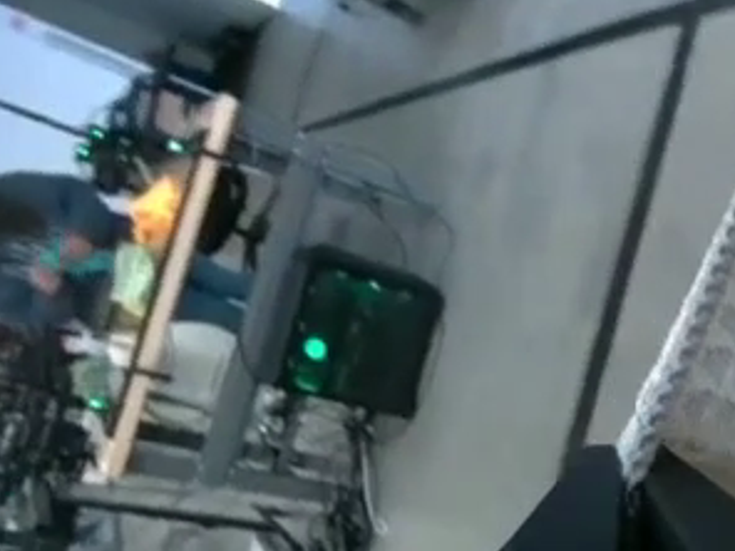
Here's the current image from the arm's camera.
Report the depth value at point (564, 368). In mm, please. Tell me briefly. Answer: From the lens, point (564, 368) is about 2115 mm away.
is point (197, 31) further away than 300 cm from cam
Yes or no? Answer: Yes
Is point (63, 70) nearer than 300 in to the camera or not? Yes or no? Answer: Yes
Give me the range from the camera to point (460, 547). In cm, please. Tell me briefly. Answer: The range from the camera to point (460, 547) is 232.9 cm.
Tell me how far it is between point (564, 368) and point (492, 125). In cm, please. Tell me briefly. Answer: Measured point to point, point (564, 368) and point (492, 125) are 110.0 cm apart.
